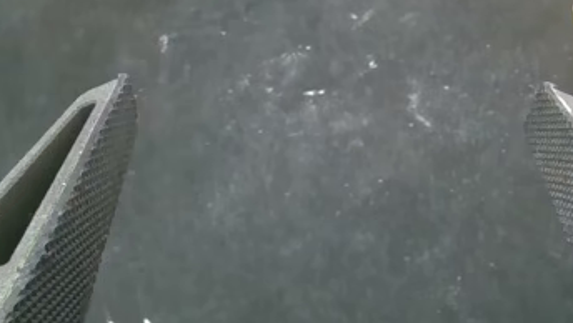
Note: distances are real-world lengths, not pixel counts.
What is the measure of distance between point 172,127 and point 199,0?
0.10 m

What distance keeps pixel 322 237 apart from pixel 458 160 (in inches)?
3.00

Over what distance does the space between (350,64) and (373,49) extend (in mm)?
16

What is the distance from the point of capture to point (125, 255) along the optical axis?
27.5 cm

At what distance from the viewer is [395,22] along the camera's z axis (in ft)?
1.02

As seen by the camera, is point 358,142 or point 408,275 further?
point 358,142

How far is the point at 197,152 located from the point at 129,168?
0.128ft

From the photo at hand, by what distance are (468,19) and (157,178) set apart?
0.20 m

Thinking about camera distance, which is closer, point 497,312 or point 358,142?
point 497,312

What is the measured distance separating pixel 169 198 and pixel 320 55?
0.381ft

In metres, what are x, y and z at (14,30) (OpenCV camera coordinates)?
(-0.187, -0.090, 0.367)

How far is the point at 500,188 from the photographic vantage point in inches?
9.97

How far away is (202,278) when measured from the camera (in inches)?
10.30

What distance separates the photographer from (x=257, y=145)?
28.9 cm

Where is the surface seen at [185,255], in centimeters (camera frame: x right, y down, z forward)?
(-4.9, 4.6, 26.9)

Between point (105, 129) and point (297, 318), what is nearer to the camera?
point (105, 129)

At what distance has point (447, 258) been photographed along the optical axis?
0.24m

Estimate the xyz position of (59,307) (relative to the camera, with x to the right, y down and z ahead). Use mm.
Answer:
(-37, 23, 89)

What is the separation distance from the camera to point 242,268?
10.24 inches

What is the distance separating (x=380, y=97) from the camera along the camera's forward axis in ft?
0.94

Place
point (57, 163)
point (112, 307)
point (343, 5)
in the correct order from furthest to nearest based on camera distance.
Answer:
point (343, 5), point (112, 307), point (57, 163)

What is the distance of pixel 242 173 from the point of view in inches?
11.14

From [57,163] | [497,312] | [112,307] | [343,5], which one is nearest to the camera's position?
[57,163]
